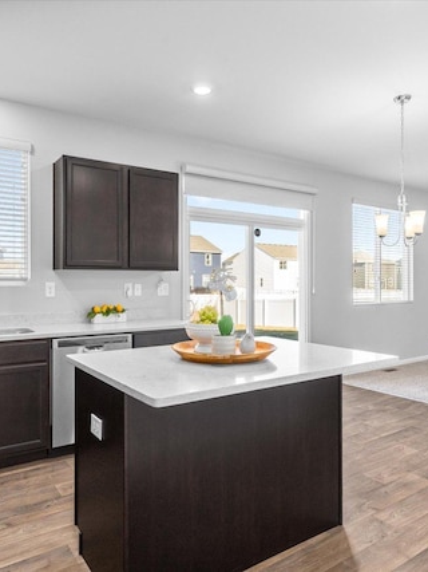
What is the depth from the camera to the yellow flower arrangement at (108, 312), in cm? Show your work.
Opposite edges: (86, 313), (125, 309)
Actual size across the line of sight ≈ 33.2 cm
Size in the image = sqrt((125 - 86)^2 + (313 - 309)^2) = 39 px
Focal length ≈ 460 px
Depth = focal length * actual size / size in the image = 460 * 33.2 / 39 = 391.6 cm
